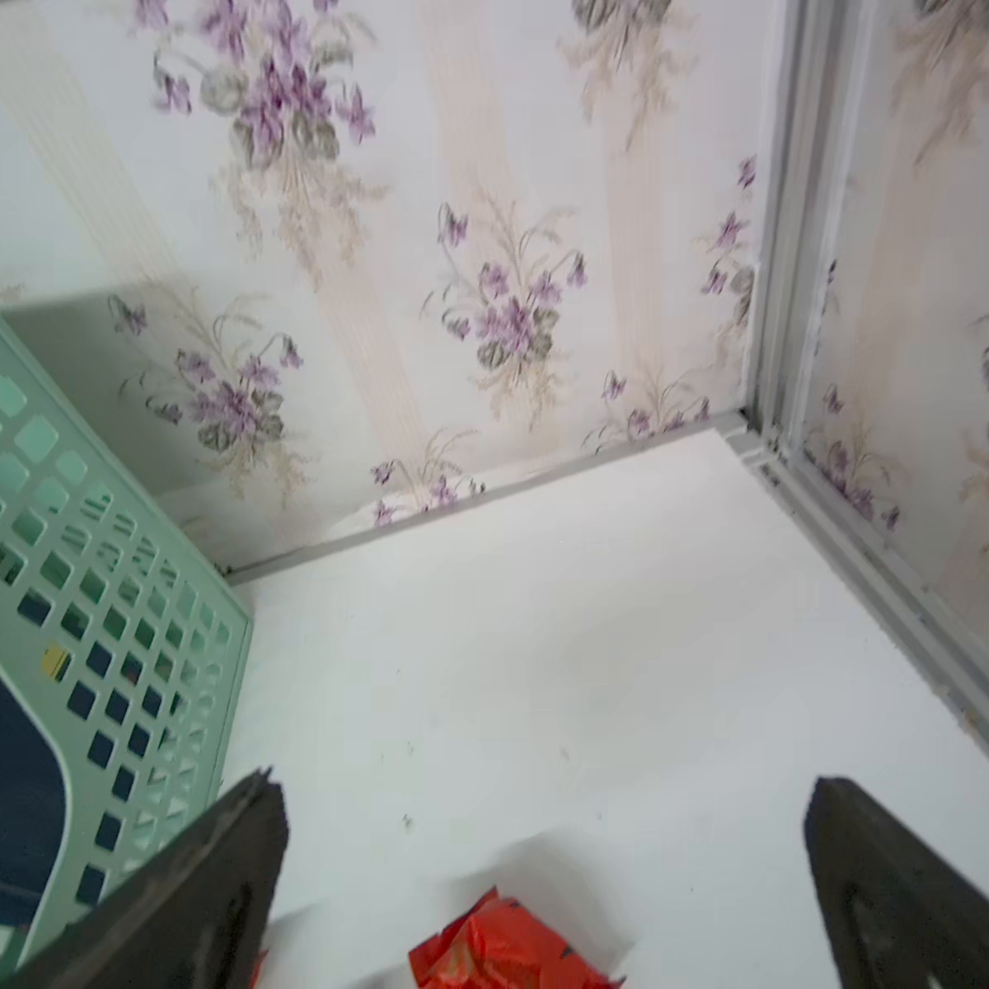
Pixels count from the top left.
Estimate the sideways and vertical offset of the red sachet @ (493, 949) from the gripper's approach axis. left by 0.6 in; down by 6.4 in
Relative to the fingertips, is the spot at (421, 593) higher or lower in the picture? higher
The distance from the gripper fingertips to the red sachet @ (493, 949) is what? about 6.8 in
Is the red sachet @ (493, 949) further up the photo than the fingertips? no
